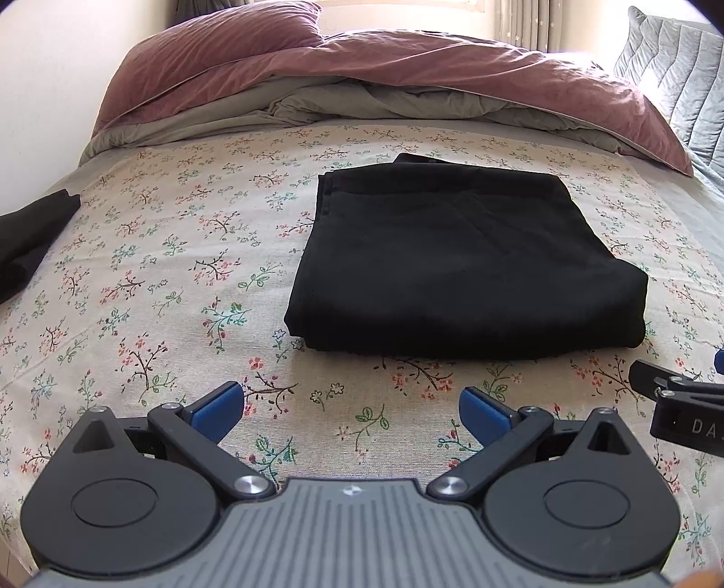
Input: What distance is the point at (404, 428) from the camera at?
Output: Estimated at 19.5 cm.
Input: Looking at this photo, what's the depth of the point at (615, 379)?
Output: The camera is 20.0 cm from the point at (615, 379).
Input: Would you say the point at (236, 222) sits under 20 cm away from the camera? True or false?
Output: False.
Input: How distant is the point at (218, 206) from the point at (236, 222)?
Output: Around 6.1 cm.
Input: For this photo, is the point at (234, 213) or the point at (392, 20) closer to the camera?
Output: The point at (234, 213) is closest.
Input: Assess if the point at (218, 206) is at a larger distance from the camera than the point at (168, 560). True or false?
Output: True.
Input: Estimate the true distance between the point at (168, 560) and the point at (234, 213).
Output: It comes to 40.3 cm.
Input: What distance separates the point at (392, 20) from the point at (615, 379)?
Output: About 250.7 cm.
